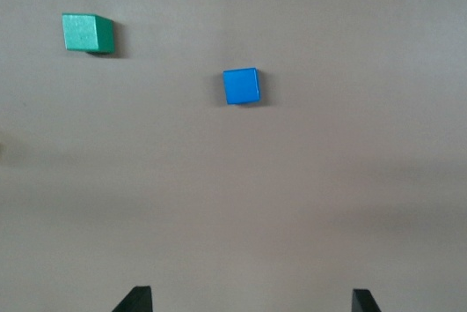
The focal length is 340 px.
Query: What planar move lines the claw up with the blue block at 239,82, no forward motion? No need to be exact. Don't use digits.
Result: Left: four centimetres, up: fifteen centimetres.
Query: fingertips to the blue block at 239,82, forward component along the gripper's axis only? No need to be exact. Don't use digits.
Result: Thirty-seven centimetres.
